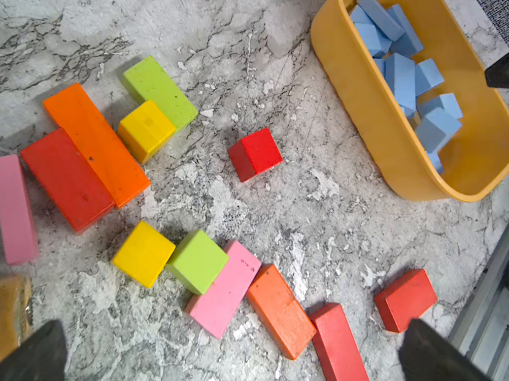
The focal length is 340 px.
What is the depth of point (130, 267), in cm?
21.0
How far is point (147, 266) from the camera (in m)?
0.214
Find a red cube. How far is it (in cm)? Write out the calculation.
Pixel: (253, 155)
Edges: (233, 164), (276, 145)
Size in pixels = √((276 - 233)² + (164 - 145)²) = 47 px
Actual size ≈ 3.8 cm
Depth = focal length × actual size / size in pixels = 340 × 3.8 / 47 = 27.5 cm
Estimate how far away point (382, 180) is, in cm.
35.1
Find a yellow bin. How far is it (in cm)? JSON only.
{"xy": [479, 155], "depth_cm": 36.9}
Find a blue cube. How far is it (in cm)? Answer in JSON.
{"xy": [439, 127], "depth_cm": 35.8}
